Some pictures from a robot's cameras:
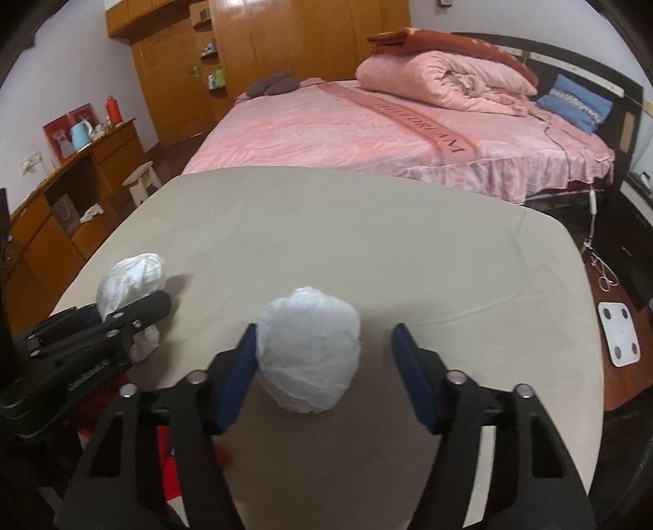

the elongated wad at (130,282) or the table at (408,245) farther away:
table
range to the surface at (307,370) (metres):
0.093
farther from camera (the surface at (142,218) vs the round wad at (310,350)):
surface at (142,218)
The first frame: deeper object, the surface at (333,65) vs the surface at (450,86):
surface at (333,65)
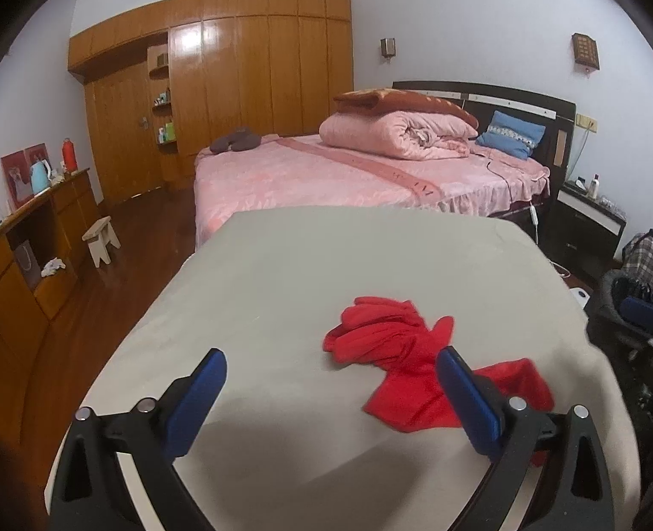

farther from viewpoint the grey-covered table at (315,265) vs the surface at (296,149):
surface at (296,149)
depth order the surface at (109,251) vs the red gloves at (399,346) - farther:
surface at (109,251)
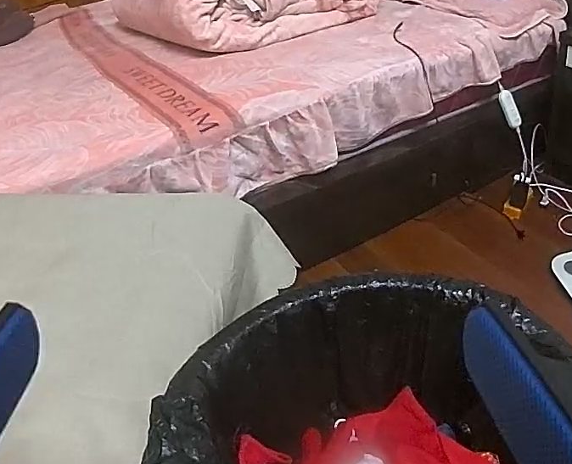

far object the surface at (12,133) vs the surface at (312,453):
surface at (12,133)
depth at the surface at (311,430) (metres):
0.462
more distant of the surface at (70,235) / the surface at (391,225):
surface at (391,225)
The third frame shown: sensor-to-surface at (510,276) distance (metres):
1.175
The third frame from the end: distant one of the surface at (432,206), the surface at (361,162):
surface at (361,162)
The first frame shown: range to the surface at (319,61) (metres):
2.118
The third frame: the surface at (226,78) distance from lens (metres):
1.135
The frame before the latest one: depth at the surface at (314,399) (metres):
0.175
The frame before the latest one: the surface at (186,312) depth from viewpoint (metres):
0.254
